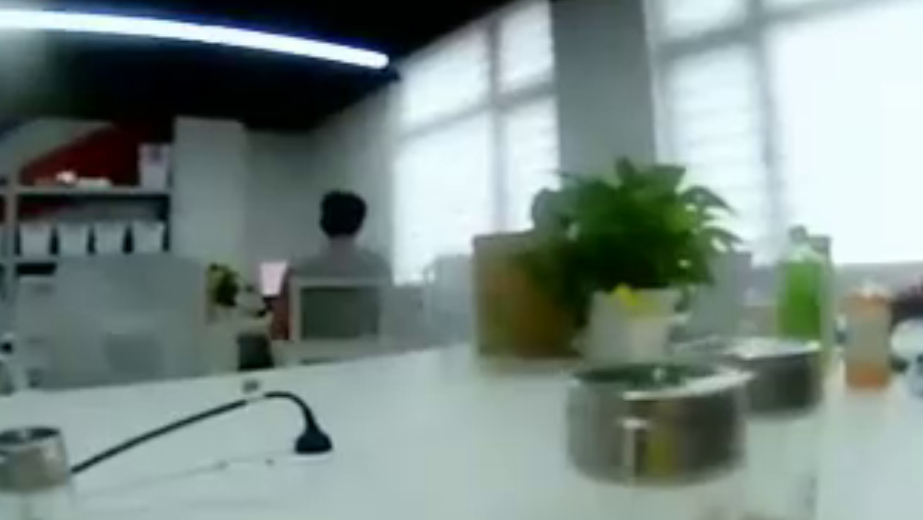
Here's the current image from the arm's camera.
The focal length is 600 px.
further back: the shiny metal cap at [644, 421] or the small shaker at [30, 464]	small shaker
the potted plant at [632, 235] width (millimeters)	326
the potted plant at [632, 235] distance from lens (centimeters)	100.0
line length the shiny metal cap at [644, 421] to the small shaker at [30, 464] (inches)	10.0
